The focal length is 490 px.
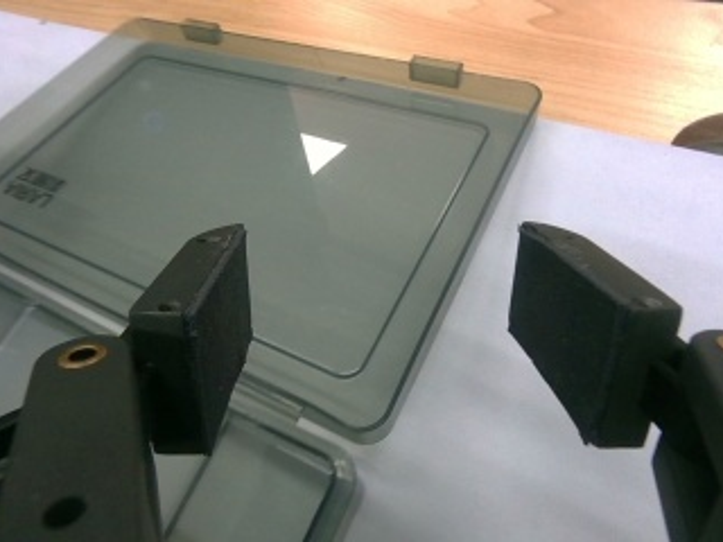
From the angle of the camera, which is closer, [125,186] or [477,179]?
[477,179]

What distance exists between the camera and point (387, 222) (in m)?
0.171

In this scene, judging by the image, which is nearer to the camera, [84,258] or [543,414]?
[543,414]

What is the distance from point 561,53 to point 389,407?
17.7 centimetres

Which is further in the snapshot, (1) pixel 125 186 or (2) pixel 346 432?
(1) pixel 125 186

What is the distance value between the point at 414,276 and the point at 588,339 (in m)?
0.082

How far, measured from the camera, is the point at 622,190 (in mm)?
161

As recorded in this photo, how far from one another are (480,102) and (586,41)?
75mm

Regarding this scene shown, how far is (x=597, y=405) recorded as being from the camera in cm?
7.8

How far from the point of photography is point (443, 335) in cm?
15.0

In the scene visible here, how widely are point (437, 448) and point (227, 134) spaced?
150 millimetres

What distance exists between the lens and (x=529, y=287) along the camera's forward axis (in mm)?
98

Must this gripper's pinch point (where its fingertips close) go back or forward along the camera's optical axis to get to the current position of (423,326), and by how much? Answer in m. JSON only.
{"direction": "forward", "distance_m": 0.038}

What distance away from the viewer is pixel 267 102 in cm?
21.0

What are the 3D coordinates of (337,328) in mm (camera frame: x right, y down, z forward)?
(-8, 18, 155)

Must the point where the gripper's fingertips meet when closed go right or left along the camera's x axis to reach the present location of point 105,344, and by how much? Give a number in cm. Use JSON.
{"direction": "left", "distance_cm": 4.4}

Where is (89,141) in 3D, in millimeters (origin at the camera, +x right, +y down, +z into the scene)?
(-125, -60, 221)

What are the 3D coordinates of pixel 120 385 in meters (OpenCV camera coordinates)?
(-0.032, 0.015, 0.064)

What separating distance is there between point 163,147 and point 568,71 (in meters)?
0.179

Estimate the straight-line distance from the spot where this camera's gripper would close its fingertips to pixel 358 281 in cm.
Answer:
5.0

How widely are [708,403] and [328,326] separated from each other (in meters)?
0.108

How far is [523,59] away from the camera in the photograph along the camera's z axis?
0.223m

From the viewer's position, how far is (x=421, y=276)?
0.159 metres

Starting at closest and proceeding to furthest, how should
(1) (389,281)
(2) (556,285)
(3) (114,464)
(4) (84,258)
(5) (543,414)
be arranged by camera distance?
(3) (114,464) < (2) (556,285) < (5) (543,414) < (1) (389,281) < (4) (84,258)

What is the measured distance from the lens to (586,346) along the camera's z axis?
0.265 feet

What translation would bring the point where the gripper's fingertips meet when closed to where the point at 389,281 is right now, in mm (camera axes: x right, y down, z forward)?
(4, -3, 48)

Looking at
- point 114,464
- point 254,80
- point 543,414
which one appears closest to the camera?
point 114,464
